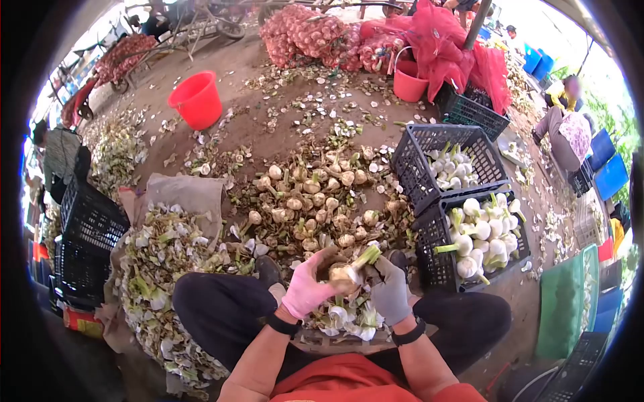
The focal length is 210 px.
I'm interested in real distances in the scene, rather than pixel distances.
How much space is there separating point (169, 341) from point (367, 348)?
2.324ft

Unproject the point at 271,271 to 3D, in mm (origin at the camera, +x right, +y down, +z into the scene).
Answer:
(-216, 251, 656)

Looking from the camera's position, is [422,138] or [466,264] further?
[422,138]

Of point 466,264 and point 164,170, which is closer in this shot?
point 466,264

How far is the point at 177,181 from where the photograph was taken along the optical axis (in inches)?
29.69

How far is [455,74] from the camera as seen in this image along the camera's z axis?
80.4 centimetres

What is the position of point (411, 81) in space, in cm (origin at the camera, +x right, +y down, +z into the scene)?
(44.0, -66.6, 97.8)

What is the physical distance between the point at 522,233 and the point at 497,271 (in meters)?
0.236

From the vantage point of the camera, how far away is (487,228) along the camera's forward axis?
505 millimetres

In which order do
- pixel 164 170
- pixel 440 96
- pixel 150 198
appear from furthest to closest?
pixel 440 96, pixel 164 170, pixel 150 198

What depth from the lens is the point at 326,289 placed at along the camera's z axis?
0.303m

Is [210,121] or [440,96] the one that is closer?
[210,121]

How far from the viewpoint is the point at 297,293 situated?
0.308 metres

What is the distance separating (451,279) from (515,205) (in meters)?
0.422

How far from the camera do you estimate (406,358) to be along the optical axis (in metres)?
0.268

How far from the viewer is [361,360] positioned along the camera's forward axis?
0.289m

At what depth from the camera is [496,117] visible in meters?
0.895

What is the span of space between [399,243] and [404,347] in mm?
498

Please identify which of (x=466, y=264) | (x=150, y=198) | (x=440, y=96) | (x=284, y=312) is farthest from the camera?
(x=440, y=96)

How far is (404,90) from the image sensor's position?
1041mm

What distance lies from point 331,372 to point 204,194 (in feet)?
2.525

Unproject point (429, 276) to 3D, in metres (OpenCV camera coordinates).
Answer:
(0.348, 0.287, 0.651)

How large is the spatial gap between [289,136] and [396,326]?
0.892 m
